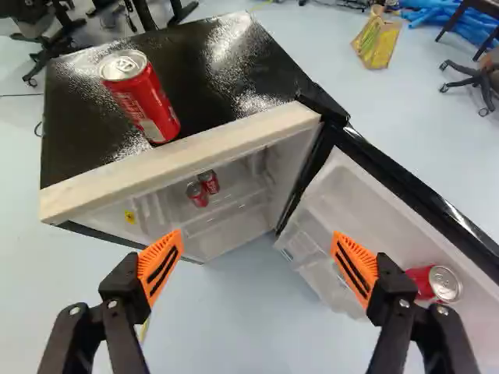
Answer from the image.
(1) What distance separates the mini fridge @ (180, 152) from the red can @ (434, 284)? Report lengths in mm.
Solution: 429
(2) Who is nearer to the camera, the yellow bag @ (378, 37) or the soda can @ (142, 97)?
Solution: soda can
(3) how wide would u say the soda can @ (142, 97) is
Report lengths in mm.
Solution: 57
